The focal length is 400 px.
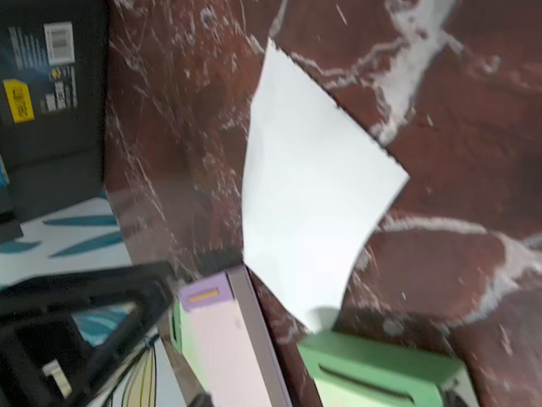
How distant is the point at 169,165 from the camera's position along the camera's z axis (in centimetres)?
34.7

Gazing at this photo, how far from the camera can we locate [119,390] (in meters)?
0.628

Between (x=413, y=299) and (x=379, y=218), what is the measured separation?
0.033 meters

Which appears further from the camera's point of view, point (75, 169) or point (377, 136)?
point (75, 169)

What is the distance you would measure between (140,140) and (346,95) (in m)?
0.279

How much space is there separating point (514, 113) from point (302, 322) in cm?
17.5

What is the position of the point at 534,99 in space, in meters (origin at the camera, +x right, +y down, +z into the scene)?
(0.070, -0.026, 0.096)

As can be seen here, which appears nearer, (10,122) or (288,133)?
(288,133)

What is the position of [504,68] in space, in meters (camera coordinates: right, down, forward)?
(0.064, -0.035, 0.100)

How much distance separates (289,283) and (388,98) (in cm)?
12.4

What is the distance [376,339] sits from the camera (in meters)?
0.186

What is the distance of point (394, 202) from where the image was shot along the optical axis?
150mm

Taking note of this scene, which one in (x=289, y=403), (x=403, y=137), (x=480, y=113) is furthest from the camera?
(x=289, y=403)

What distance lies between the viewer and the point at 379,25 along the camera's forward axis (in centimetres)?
13.0

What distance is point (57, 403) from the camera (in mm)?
181

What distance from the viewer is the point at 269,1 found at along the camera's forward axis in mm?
174

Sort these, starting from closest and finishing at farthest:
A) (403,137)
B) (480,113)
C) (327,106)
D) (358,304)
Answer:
(480,113) < (403,137) < (327,106) < (358,304)

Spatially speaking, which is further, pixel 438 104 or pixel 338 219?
pixel 338 219

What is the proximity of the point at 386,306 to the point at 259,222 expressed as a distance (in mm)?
91

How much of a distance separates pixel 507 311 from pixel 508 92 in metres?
0.066

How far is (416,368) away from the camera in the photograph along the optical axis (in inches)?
5.84

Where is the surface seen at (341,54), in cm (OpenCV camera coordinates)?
(2.8, -5.3, 14.8)

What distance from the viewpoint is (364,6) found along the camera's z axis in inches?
5.22
